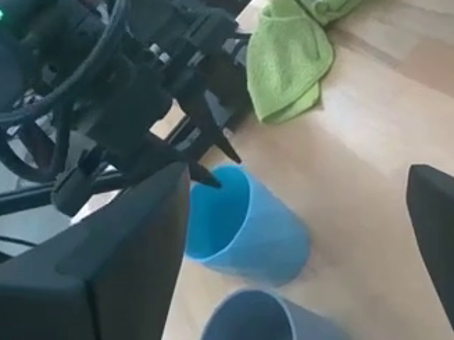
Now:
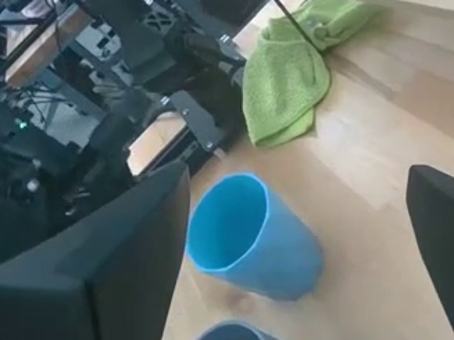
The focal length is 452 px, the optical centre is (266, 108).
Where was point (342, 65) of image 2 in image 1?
[345, 39]
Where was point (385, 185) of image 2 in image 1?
[394, 151]
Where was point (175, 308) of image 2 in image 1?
[191, 286]
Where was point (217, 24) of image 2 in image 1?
[215, 13]
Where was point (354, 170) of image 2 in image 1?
[362, 139]
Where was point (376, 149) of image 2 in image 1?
[384, 117]
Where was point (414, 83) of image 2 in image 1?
[418, 51]
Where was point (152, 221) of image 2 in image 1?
on the gripper
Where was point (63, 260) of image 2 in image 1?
on the gripper
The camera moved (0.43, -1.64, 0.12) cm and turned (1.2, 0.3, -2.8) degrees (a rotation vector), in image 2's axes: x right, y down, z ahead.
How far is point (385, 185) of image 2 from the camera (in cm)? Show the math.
Match in image 1: (394, 151)
Lens distortion: small
With the camera's turn undone = (394, 151) rotated by (-1.2, -0.3, 2.8) degrees = (389, 167)
Parallax in y = 167 - 185 = -18 px
Pixels from centre = 167 - 108 = 59 px
Depth = (focal length * move down - pixels from centre * move ahead) / parallax = (452 * (-1.64) - 59 * 0.12) / (-18) = (-741.28 - 7.08) / (-18) = -748.36 / (-18) = 41.6 cm
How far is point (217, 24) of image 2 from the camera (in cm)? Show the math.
Match in image 1: (215, 13)
Lens distortion: small
With the camera's turn undone = (215, 13) rotated by (-1.2, -0.3, 2.8) degrees = (217, 20)
Parallax in y = 20 - 24 = -4 px, too small to triangulate
Depth by eye ~ 230.8 cm
